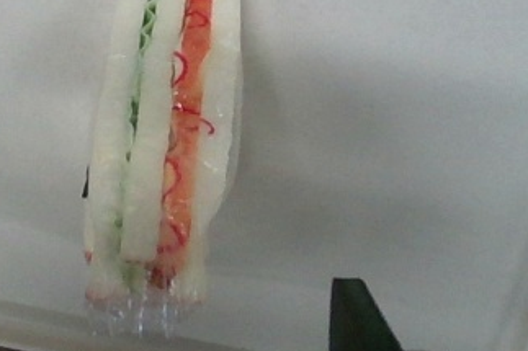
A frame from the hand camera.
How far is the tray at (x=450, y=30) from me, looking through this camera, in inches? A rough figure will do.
about 11 inches
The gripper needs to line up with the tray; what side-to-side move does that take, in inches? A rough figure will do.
right 5 inches
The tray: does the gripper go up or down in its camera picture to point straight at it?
up
